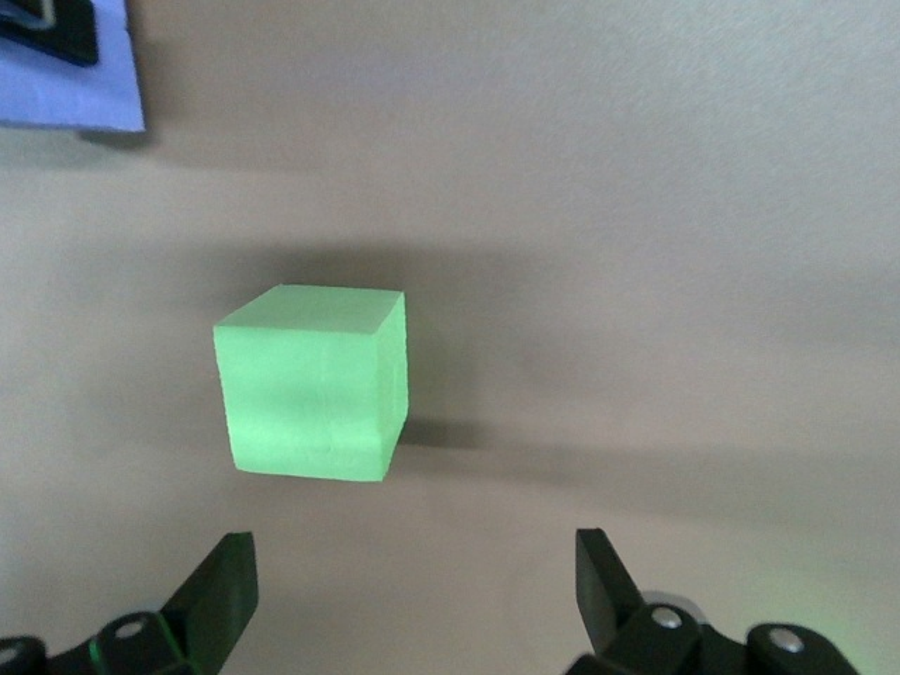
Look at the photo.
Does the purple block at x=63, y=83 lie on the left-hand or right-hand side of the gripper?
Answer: left
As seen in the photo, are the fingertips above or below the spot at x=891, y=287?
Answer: below
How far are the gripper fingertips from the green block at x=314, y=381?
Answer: 63 mm
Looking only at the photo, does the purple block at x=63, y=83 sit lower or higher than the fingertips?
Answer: higher
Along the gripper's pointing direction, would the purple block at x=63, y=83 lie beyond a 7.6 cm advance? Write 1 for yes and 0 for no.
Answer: 0
